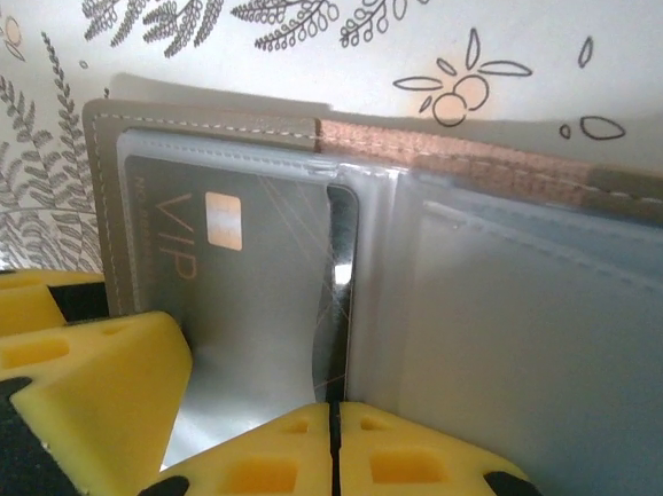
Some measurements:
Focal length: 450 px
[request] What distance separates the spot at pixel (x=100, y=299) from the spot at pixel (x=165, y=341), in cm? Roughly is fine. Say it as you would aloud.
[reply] three centimetres
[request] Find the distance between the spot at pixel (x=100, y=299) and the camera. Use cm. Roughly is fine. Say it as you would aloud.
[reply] twelve centimetres
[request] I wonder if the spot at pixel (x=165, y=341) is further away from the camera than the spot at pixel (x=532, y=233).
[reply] yes
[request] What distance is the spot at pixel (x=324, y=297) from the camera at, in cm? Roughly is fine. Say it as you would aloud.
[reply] eight centimetres
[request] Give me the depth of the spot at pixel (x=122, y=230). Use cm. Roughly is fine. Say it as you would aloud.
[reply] eleven centimetres
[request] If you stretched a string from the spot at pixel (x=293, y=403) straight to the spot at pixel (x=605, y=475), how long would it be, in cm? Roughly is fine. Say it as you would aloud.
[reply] six centimetres
